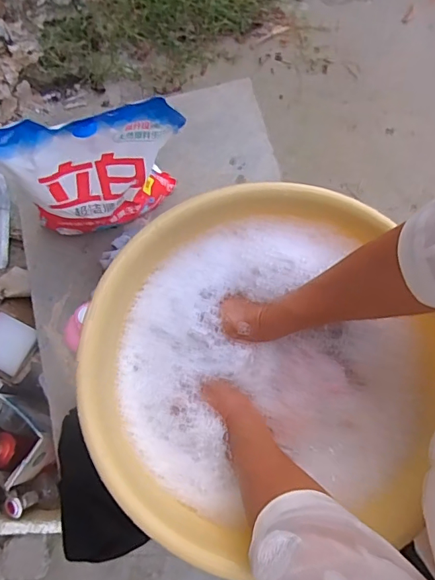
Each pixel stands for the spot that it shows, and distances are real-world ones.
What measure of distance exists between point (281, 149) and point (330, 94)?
0.295 meters

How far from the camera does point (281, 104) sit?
1685 mm

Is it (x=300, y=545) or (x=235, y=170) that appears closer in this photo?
(x=300, y=545)

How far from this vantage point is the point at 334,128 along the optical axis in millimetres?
1638

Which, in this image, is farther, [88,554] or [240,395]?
[88,554]

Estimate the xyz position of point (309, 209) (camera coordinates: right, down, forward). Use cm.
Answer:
(10.0, -8.8, 51.4)

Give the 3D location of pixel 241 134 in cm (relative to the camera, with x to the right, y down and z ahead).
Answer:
(6.0, -38.9, 117.3)

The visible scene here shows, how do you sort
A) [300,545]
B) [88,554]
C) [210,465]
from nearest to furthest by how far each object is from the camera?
[300,545], [210,465], [88,554]

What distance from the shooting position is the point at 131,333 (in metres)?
0.518

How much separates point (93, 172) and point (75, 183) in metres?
0.042

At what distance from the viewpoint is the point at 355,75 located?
5.611 feet

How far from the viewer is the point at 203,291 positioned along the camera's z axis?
525 mm

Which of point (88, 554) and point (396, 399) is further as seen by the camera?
point (88, 554)

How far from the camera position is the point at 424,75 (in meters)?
1.706

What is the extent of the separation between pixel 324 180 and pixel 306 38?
2.052ft

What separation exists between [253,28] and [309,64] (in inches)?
9.89

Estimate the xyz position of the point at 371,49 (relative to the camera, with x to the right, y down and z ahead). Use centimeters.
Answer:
(57.6, -89.9, 176.3)

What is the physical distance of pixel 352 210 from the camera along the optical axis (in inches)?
19.74

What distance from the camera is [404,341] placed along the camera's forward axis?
1.689ft

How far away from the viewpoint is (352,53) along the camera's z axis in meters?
1.755

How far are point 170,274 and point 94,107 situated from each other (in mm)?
1400

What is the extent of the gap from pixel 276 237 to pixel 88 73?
1.466 m

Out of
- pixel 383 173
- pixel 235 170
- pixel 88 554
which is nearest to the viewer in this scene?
pixel 88 554
